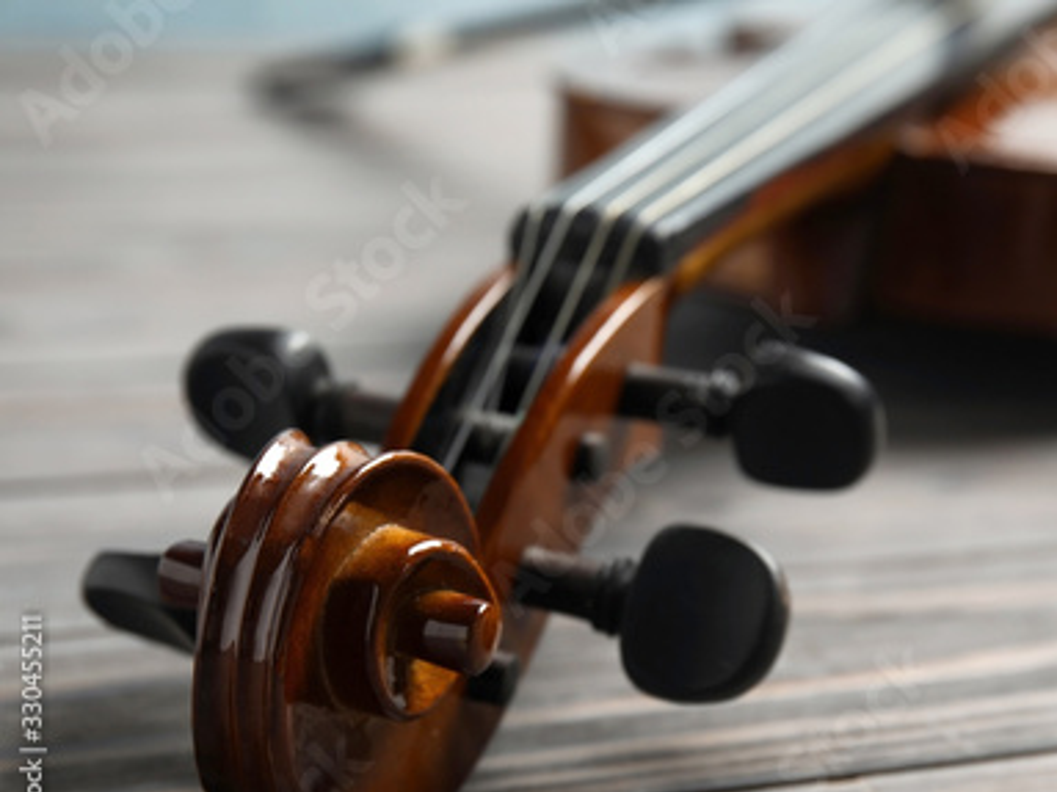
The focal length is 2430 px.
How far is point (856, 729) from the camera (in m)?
0.358
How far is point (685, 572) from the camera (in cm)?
31.1
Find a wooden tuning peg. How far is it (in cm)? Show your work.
Position in the image: (674, 611)
Opposite edges: (517, 578), (785, 633)
Span in pixels = √((785 − 517)² + (633 − 578)²) = 274 px
Actual span ≈ 3.5 cm
Distance from the camera = focal length × actual span ÷ span in pixels = 2430 × 3.5 ÷ 274 = 31.0 cm
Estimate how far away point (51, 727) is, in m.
0.341
